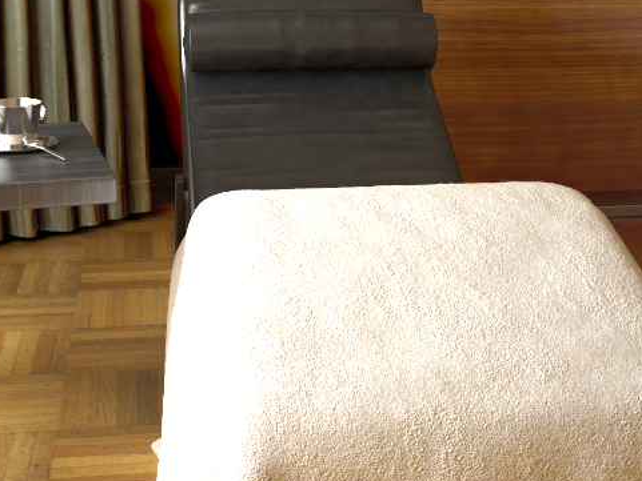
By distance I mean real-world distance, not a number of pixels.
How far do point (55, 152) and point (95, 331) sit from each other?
2.53 ft

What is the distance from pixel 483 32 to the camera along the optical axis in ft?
11.2

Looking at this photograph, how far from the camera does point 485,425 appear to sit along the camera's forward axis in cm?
141

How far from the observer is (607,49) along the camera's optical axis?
3.48m

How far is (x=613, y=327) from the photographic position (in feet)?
5.02

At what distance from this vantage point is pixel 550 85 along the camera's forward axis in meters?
3.48

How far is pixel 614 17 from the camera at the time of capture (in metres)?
3.45

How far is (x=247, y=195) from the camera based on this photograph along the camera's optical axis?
177cm

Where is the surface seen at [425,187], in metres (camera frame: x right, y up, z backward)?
(0.16, 0.08, -1.83)

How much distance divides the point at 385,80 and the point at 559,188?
92cm

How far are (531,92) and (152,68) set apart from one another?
120 cm

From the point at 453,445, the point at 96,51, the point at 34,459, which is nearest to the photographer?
the point at 453,445

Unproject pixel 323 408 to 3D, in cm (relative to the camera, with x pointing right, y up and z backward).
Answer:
(0, -19, -139)

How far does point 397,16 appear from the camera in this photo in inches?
103

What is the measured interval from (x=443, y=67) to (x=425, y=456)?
2.18 metres

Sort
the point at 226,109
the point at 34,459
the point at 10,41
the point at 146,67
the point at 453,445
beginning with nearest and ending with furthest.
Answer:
the point at 453,445
the point at 34,459
the point at 226,109
the point at 10,41
the point at 146,67

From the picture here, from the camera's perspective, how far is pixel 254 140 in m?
2.50

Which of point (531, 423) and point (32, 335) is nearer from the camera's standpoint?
point (531, 423)

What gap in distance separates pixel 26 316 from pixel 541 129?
5.32ft

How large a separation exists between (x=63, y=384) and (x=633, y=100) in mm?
1980

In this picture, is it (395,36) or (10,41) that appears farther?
(10,41)

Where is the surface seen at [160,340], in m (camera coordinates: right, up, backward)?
(-0.35, -0.22, -2.62)

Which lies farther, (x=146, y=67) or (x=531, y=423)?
(x=146, y=67)
